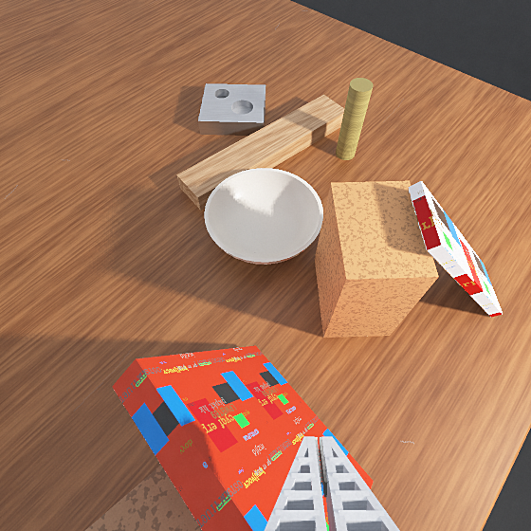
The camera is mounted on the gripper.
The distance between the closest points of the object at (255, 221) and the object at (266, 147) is 0.3 inches.
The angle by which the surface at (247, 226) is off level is 0 degrees.
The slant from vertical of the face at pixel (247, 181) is 27 degrees.
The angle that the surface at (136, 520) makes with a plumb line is 90 degrees.
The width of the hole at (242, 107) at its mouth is 0.9 inches.
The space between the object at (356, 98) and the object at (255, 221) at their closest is 2.6 inches.
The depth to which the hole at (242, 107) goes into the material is 0.3 inches.
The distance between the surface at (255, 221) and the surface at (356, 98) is 5.1 inches.
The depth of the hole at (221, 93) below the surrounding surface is 0.3 inches.
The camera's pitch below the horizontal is 59 degrees.
